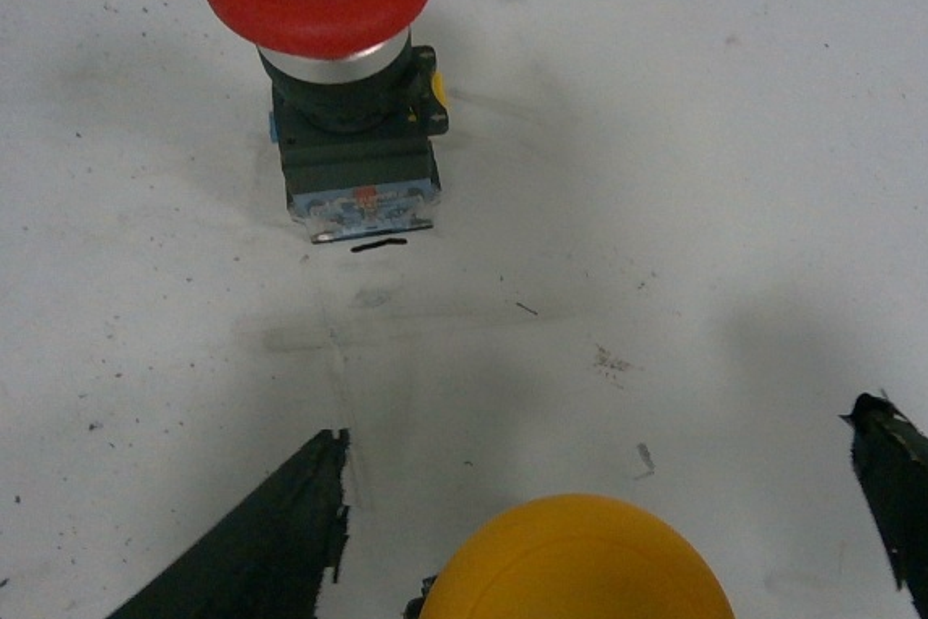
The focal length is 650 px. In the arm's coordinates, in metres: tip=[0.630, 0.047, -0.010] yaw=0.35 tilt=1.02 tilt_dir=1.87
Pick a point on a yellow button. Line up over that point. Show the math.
Yellow button: pixel (575, 590)
Spot straight below the gripper: (533, 497)
Gap right in the picture ≈ -0.004 m
Gap up in the picture ≈ -0.024 m
Picture right, in the arm's axes = (cos(yaw), sin(yaw)) = (cos(0.35), sin(0.35)) = (0.939, 0.343)
Picture up, in the arm's axes = (-sin(yaw), cos(yaw)) = (-0.343, 0.939)
Move = gap right * picture right + gap up * picture up = -0.004 * (0.939, 0.343) + (-0.024) * (-0.343, 0.939) = (0.004, -0.024) m
Goal = tip + move = (0.630, 0.047) + (0.004, -0.024) = (0.634, 0.023) m
Distance to move = sqrt(0.004^2 + (-0.024)^2) = 0.024 m
Lined up already (within 0.02 m)? 0.024 >= 0.02, so no
